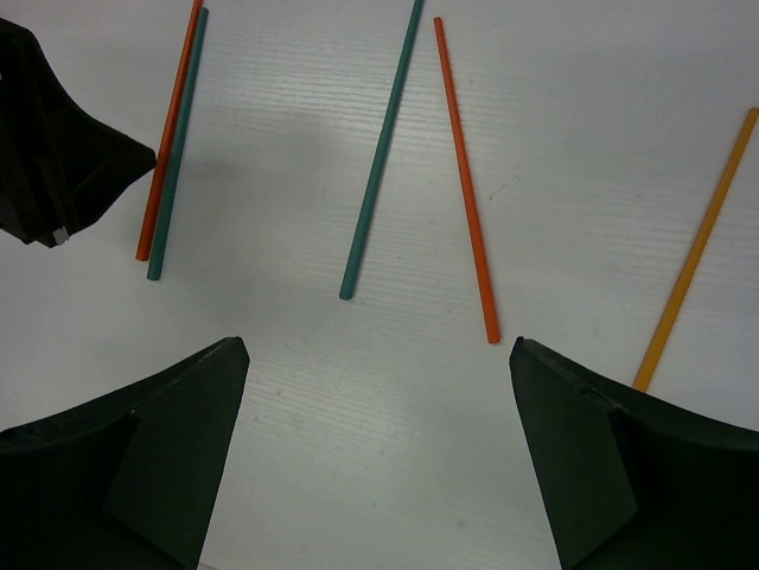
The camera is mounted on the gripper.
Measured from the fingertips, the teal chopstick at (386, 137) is 0.17 m away.
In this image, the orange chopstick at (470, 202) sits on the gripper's right.
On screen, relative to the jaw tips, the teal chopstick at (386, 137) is higher.
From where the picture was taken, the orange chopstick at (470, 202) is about 0.26 m away.
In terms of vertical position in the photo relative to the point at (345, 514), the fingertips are further up.
